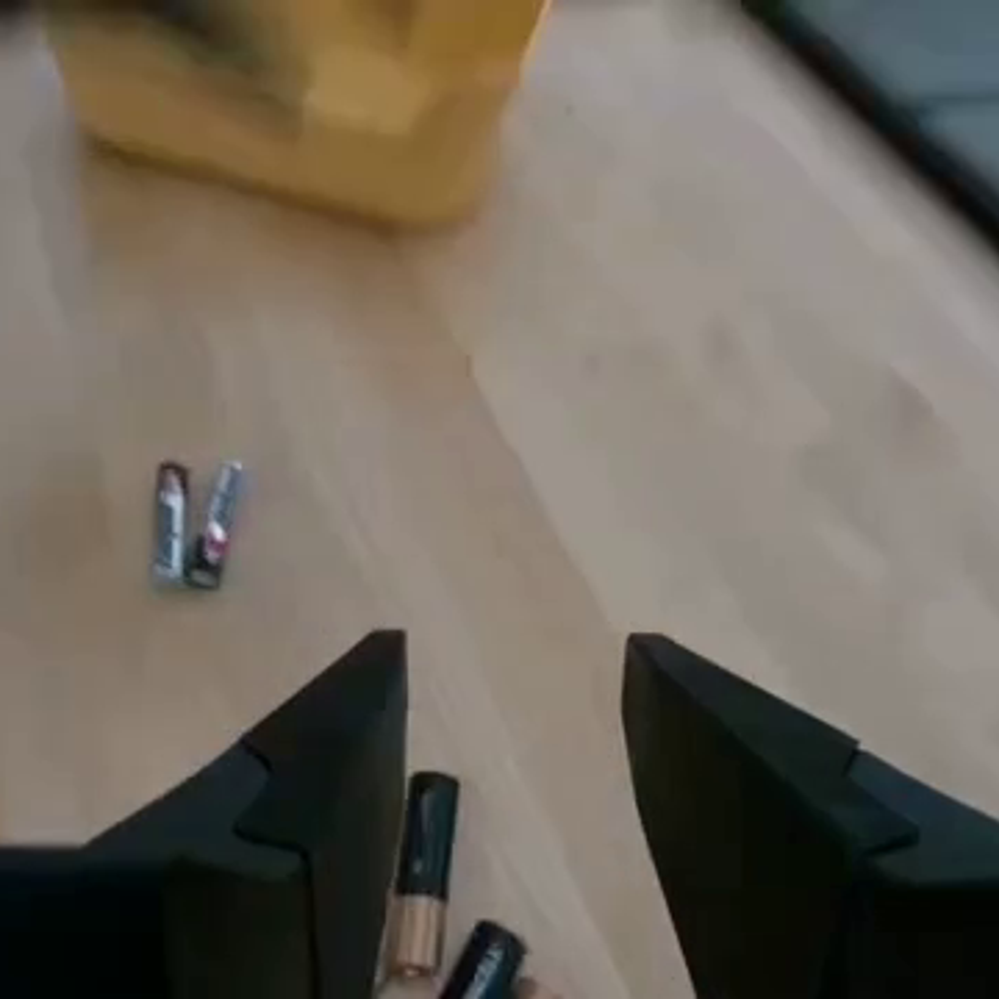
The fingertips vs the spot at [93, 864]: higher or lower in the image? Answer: Higher
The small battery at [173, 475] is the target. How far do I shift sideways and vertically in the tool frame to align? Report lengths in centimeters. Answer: Left 9.3 cm and down 3.4 cm
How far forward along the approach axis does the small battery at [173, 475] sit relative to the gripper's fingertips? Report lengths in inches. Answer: 6.8 in
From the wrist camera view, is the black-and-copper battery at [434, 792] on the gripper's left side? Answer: Yes
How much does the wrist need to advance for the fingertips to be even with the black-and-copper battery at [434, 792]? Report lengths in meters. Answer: 0.099 m
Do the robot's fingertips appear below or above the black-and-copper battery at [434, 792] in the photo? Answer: Above
